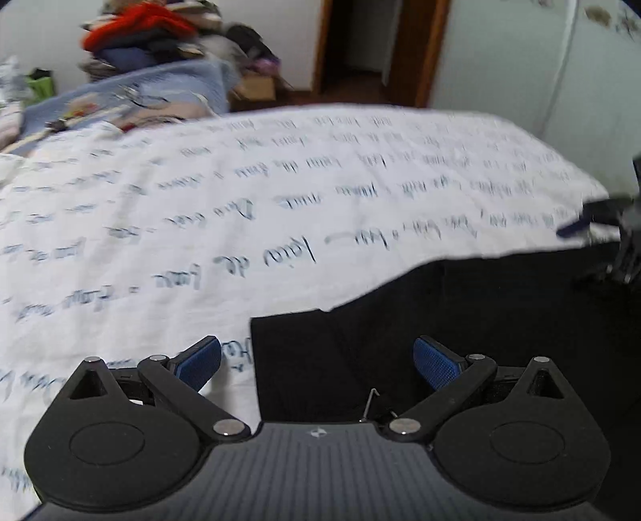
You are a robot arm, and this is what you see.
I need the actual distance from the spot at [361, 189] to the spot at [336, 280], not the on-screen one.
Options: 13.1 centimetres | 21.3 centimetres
13.1 centimetres
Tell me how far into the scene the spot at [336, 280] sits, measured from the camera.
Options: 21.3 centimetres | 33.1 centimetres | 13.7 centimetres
21.3 centimetres
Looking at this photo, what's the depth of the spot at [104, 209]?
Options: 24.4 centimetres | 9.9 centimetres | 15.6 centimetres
24.4 centimetres
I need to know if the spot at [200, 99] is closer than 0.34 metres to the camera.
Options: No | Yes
No
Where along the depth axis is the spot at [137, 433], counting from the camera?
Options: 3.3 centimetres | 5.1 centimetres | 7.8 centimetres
5.1 centimetres
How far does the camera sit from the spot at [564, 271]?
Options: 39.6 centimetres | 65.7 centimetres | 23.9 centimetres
23.9 centimetres
